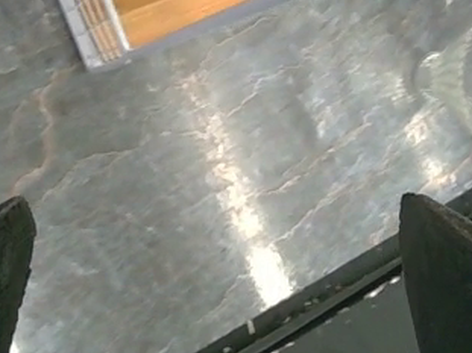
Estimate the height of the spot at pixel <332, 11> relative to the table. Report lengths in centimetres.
The spot at pixel <332, 11> is 0.0 centimeters above the table.
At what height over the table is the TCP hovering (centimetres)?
To bring its tips level with the table, the hand must descend 21.4 centimeters.
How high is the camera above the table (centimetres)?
The lens's height over the table is 35.3 centimeters.
